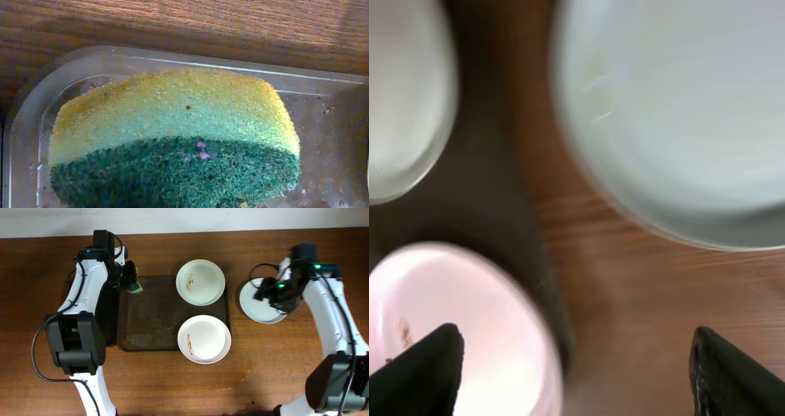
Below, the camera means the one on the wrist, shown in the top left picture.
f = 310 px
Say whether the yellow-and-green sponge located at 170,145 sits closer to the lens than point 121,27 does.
yes
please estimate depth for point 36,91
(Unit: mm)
The camera is 147 millimetres from point 36,91.
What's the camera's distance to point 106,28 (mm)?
Close to 161 millimetres.
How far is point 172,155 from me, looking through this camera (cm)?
6.4 centimetres, roughly.
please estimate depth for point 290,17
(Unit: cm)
19.4 centimetres, roughly.
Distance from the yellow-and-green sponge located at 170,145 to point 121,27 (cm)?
About 11.6 centimetres.
